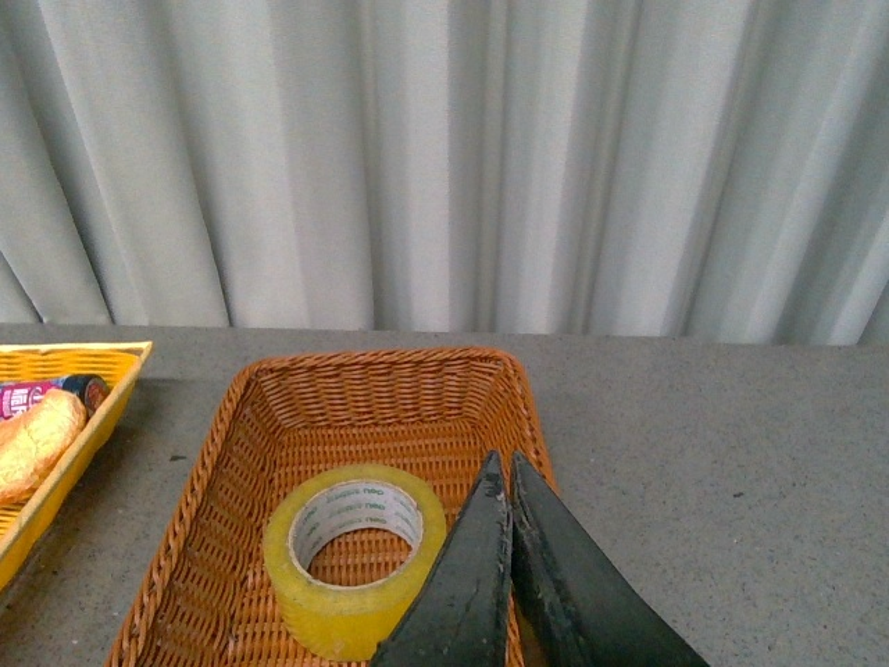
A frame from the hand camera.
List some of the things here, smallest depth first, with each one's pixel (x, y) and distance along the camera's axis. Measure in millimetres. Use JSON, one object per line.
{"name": "yellow tape roll", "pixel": [335, 623], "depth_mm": 298}
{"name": "brown wicker basket", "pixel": [206, 596], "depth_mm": 337}
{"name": "bread roll", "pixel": [31, 442], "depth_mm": 411}
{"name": "dark can", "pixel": [15, 398], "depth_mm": 467}
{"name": "yellow tray", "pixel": [120, 364], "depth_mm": 514}
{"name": "gray curtain", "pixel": [699, 168], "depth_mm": 537}

